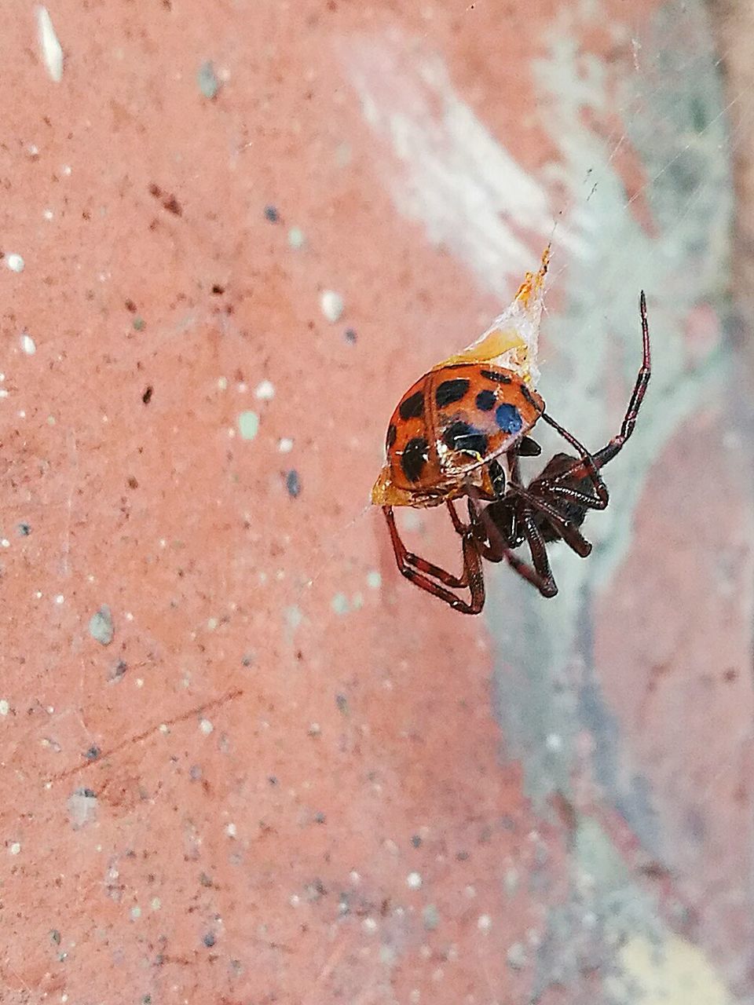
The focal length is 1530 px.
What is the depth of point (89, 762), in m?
0.054
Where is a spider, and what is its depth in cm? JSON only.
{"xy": [525, 509], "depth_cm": 6.1}
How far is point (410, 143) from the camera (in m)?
0.068
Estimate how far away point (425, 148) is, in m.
0.069
